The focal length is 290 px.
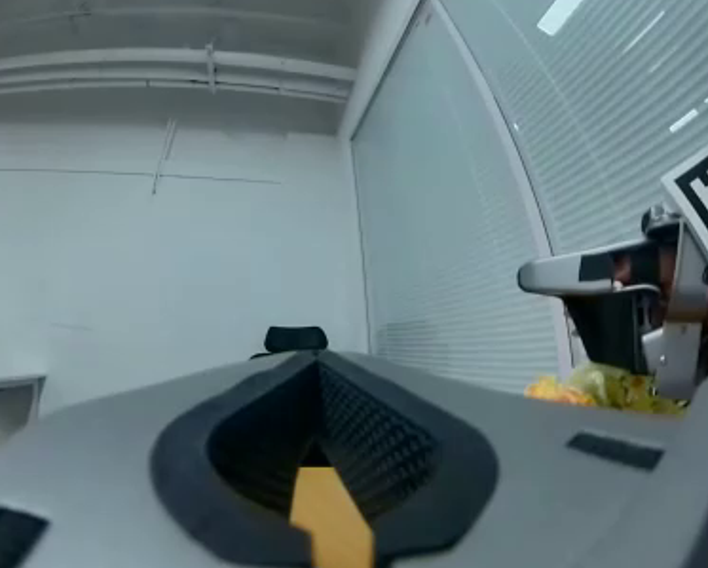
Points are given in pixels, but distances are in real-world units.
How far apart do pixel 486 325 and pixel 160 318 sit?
5.413 feet

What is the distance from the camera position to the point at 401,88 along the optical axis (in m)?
1.162

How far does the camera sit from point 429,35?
2.953 feet

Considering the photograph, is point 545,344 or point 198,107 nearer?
point 545,344

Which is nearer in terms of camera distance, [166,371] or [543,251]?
[543,251]

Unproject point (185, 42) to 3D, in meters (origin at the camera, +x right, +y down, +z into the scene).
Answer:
(-1.554, -2.187, 1.752)

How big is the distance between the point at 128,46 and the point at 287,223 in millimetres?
2469

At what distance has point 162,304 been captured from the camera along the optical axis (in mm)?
1506

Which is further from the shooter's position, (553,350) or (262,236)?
(262,236)

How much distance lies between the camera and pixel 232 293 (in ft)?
5.435

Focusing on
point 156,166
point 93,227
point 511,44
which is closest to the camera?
point 511,44

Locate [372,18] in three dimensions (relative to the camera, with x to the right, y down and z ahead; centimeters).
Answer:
(17.6, -162.9, 130.7)

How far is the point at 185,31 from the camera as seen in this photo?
164.3 centimetres

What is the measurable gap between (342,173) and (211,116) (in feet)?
3.836

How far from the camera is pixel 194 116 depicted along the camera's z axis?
176.5cm

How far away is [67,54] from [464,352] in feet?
9.195

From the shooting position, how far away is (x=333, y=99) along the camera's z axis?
1.780m

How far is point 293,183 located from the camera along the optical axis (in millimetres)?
1907

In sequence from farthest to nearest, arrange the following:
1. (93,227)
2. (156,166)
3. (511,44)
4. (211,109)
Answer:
(211,109), (156,166), (93,227), (511,44)

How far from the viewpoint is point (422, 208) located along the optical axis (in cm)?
110.3

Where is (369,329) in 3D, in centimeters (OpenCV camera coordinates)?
(8.3, 24.7, 158.5)

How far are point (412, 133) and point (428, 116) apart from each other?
0.123m

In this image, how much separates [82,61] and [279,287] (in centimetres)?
207.2
